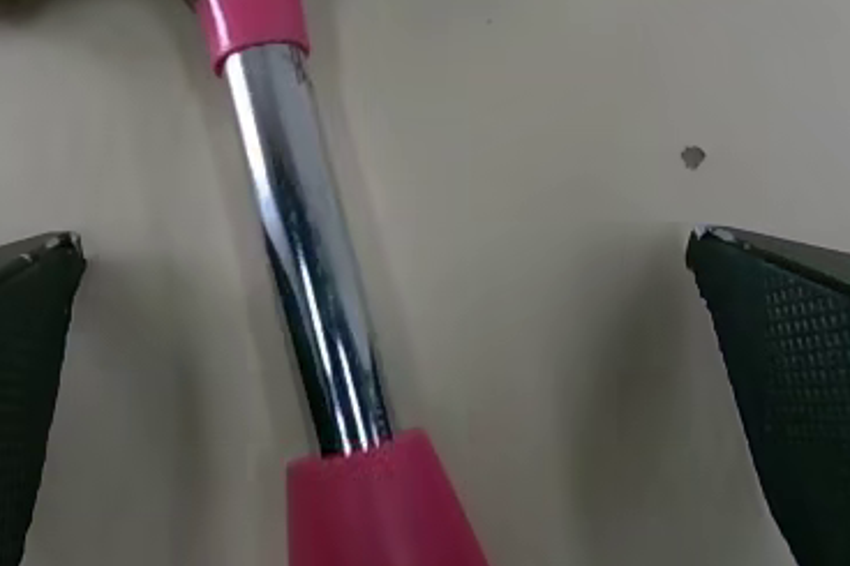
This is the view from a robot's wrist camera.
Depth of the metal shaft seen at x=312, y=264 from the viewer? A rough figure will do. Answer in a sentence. Looking through the camera, the metal shaft seen at x=312, y=264 is about 10 cm away.
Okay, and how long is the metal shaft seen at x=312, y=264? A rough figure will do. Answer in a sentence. In real life, the metal shaft seen at x=312, y=264 is about 5 cm long.
